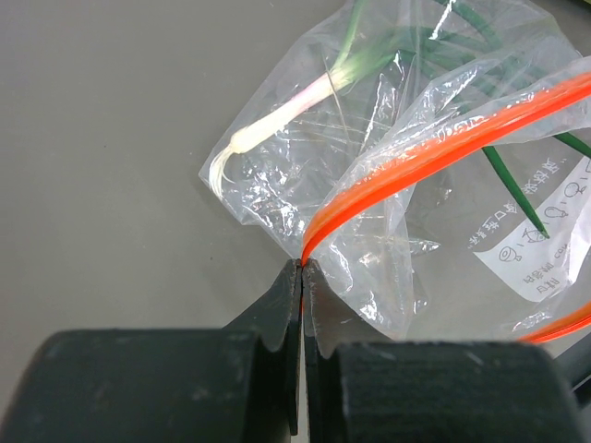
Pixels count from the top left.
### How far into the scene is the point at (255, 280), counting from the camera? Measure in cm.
approximately 25.3 centimetres

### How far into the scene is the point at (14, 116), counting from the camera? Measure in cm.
approximately 24.4 centimetres

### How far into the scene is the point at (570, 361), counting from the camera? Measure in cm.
approximately 28.1 centimetres

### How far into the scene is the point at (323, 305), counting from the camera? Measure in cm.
approximately 9.7 centimetres

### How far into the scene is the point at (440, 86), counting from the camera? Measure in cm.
approximately 26.0 centimetres

